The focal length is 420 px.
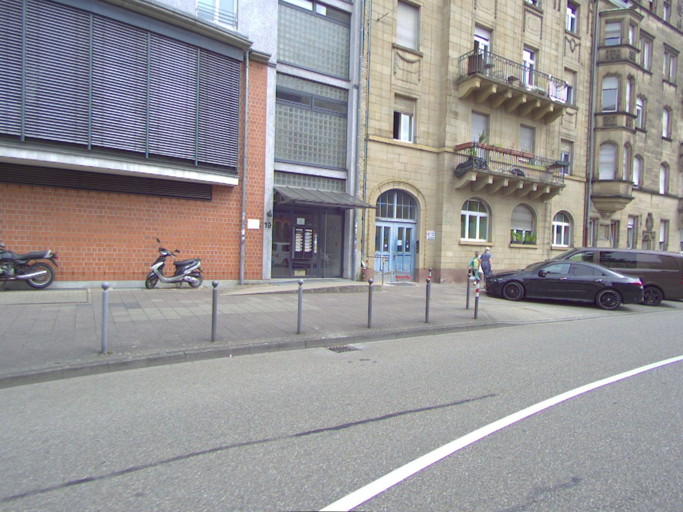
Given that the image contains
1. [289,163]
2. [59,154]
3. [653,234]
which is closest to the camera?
[59,154]

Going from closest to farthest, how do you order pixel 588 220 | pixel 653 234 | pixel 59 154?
pixel 59 154 < pixel 588 220 < pixel 653 234

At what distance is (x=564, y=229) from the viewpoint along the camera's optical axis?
78.4 ft

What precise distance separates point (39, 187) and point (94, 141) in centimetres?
194

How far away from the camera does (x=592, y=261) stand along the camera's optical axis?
14.1 metres

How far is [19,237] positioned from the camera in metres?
10.5

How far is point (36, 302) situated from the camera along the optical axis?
336 inches

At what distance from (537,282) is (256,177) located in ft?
32.3

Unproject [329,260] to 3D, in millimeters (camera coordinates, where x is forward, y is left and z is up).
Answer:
(17108, 487, -164)

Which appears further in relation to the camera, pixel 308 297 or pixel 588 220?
pixel 588 220

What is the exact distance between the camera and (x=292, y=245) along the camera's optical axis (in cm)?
1478

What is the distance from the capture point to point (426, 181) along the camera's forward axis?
17791 millimetres

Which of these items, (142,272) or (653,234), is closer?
(142,272)

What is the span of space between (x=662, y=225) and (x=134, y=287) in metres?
33.4

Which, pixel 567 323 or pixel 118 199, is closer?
pixel 567 323

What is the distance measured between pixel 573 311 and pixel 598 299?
6.80 feet

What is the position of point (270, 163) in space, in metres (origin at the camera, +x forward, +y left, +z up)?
(14.07, 2.39, 2.98)

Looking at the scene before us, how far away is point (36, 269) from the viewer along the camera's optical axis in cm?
1007

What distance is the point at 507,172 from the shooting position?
18.4m

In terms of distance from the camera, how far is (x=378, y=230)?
1694 centimetres

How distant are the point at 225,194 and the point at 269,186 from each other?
5.16 feet

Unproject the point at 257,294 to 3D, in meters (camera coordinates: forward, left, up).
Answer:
(11.34, 2.29, -1.00)

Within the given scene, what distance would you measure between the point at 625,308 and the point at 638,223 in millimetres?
17801
